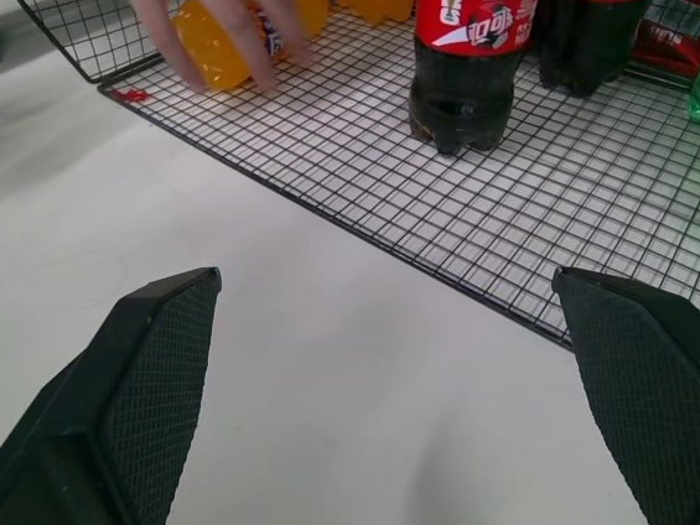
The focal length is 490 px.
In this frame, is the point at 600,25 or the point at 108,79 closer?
the point at 600,25

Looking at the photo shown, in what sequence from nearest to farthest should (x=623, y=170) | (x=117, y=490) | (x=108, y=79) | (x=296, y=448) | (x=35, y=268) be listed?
1. (x=117, y=490)
2. (x=296, y=448)
3. (x=35, y=268)
4. (x=623, y=170)
5. (x=108, y=79)

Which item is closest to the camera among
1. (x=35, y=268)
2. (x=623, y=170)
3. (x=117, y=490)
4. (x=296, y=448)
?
(x=117, y=490)

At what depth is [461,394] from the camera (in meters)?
0.19

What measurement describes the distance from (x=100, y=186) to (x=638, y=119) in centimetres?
34.6

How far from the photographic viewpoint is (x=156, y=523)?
69mm

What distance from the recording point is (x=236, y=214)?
0.27 m

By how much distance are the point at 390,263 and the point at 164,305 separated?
175 millimetres

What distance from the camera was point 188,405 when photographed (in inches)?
3.23

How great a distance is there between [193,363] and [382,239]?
17.6 centimetres

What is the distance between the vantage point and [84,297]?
0.22 metres

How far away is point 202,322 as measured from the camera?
9.1 centimetres

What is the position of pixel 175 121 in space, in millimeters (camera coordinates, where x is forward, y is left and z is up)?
(325, 117, 95)

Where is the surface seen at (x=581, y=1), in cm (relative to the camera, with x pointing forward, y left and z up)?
(29.9, -14.2, 16.0)

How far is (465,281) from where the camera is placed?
0.23 meters

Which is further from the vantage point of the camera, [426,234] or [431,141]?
[431,141]

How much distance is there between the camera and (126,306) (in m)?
0.08

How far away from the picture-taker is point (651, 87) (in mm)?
356

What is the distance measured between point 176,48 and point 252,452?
24.1 centimetres

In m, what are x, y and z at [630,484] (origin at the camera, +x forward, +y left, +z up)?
(0.077, -0.044, -0.035)

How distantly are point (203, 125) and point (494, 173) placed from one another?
0.19m

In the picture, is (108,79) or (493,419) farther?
(108,79)

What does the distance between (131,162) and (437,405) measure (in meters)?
0.23
